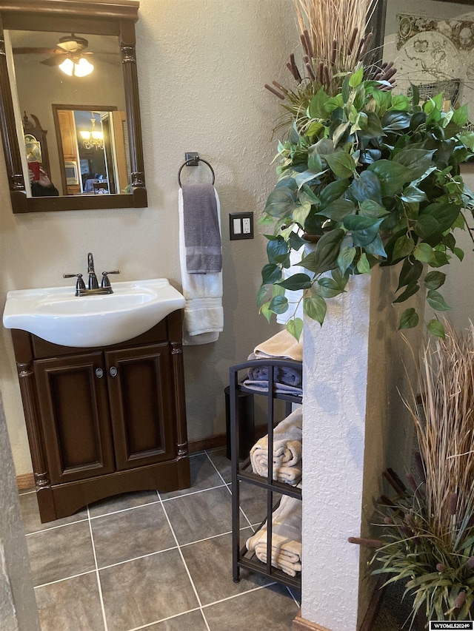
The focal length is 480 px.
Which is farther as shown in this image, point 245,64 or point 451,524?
point 245,64

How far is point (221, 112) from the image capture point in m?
2.14

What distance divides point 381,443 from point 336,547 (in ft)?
0.98

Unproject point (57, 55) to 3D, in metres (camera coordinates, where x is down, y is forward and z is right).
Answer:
(-1.01, 1.88, -0.70)

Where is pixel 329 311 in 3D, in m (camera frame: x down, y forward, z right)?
(-0.01, 1.15, 0.22)

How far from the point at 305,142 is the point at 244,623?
139cm

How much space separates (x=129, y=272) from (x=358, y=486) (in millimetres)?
1368

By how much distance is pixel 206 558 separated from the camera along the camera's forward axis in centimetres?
175

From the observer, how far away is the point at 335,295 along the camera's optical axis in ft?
3.40

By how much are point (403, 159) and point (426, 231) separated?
0.16 metres

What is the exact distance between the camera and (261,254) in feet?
7.82

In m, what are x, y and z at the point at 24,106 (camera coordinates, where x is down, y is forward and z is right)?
(-0.81, 1.87, -0.82)

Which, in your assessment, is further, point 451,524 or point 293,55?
point 293,55

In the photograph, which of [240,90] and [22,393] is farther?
[240,90]

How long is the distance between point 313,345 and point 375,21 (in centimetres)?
176

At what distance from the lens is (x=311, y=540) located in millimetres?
1320

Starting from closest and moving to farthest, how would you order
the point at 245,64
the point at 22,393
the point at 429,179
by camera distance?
the point at 429,179 → the point at 22,393 → the point at 245,64

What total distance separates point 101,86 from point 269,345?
1.30m

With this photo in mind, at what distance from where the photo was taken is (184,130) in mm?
2102

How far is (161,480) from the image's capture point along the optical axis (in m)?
2.10

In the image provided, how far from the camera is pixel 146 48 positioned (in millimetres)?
1970

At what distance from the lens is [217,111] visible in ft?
7.01

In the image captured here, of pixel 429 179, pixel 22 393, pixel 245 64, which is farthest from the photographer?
pixel 245 64
